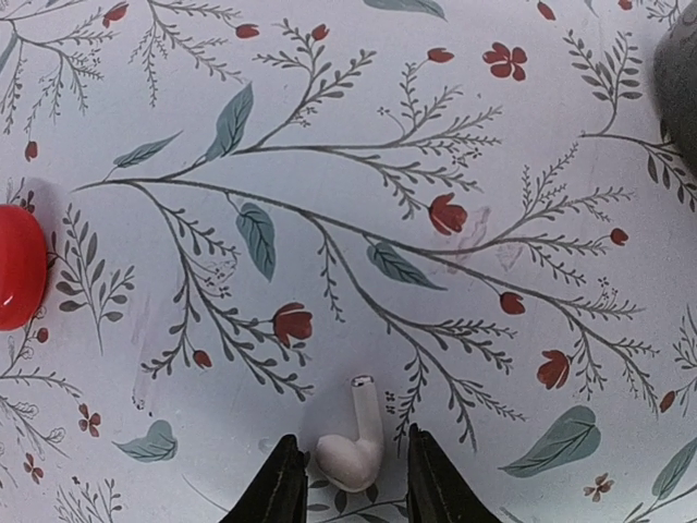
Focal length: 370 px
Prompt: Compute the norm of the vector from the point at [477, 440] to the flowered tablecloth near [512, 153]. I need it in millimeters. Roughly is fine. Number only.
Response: 86

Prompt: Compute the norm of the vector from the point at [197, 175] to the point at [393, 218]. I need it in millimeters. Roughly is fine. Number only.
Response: 63

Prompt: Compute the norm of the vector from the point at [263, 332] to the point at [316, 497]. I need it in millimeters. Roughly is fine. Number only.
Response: 53

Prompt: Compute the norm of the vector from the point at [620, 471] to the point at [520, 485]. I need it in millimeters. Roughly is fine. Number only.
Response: 39

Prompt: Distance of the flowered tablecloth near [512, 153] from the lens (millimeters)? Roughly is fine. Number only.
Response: 103

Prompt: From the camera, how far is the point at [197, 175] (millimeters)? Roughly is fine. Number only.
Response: 109

